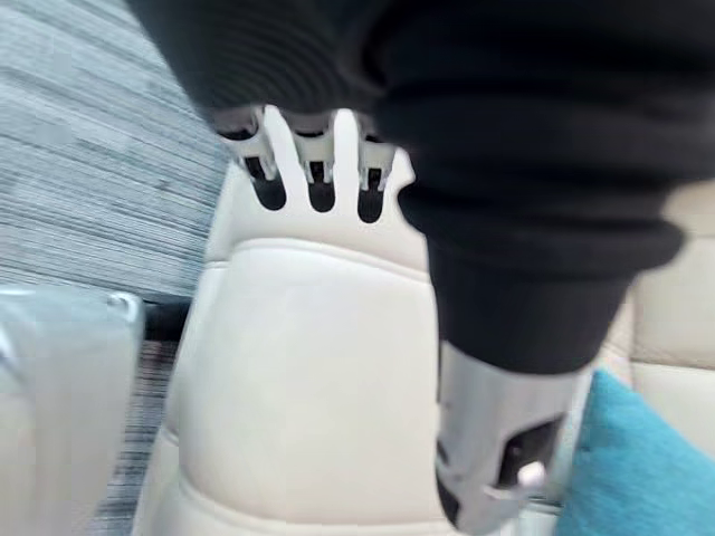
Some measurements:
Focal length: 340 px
How far away does the spot at pixel (551, 17) sit from the point where this was shot in cm? -> The picture puts the spot at pixel (551, 17) at a depth of 3.9 cm.
How much distance separates the camera from the spot at pixel (263, 83) in cm? -> Measured from the camera, the spot at pixel (263, 83) is 6.9 cm away.
Say the depth of the spot at pixel (244, 153). Give it in cm. -> Judging by eye, the spot at pixel (244, 153) is 12.7 cm from the camera.
Who's closer to the camera, the spot at pixel (269, 185) or the spot at pixel (522, 426)? -> Comparing the spot at pixel (269, 185) and the spot at pixel (522, 426), the smaller distance from the camera belongs to the spot at pixel (522, 426).
